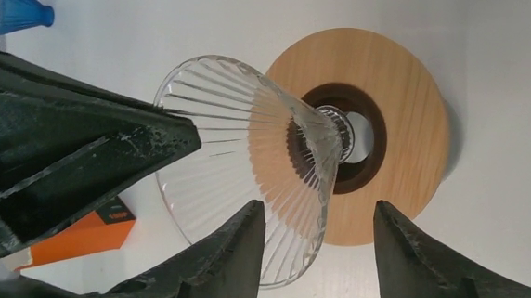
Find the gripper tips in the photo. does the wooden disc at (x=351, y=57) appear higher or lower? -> The wooden disc at (x=351, y=57) is higher in the photo.
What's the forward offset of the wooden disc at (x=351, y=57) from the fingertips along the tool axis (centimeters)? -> 9.5 centimeters from the fingertips.
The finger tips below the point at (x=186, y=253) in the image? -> No.
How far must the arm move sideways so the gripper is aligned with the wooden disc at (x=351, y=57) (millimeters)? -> It comes to 16 millimeters to the right.
